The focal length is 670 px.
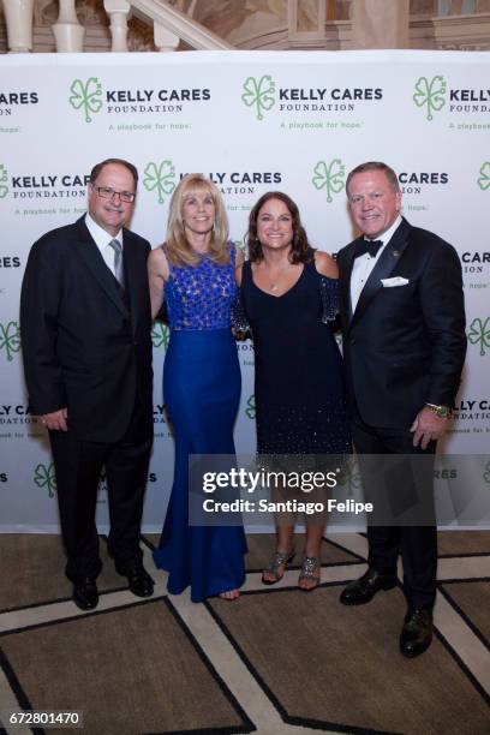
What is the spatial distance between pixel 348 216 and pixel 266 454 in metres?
1.27

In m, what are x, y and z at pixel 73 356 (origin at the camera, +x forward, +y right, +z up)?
(2.70, -0.68, 0.05)

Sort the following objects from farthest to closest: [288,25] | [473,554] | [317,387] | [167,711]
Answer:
[288,25] → [473,554] → [317,387] → [167,711]

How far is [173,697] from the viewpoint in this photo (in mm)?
2363

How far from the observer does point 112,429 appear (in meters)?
2.78

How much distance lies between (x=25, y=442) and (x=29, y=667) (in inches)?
54.9

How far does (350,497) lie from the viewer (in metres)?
3.77

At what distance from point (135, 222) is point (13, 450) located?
4.62 feet

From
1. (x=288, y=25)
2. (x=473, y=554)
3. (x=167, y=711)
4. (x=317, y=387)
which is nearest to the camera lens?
(x=167, y=711)

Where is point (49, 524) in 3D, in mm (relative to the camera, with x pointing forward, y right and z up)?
(3746, -1084, -870)

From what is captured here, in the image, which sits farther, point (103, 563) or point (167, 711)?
point (103, 563)

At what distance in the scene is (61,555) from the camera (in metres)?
3.48

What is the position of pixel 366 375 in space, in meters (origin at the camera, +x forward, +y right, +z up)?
(2.57, 0.47, -0.03)

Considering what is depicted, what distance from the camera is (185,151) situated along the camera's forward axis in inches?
129

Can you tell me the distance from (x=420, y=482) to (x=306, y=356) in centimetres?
68

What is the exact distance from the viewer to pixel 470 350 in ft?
11.6

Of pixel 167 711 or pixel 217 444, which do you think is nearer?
pixel 167 711

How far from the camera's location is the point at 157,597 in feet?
9.90

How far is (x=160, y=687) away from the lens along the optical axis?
2.41 meters

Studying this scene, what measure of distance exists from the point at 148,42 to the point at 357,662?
6181 millimetres

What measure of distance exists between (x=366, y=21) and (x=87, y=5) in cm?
378

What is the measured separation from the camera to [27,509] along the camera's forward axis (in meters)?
3.75

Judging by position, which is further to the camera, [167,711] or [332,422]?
[332,422]
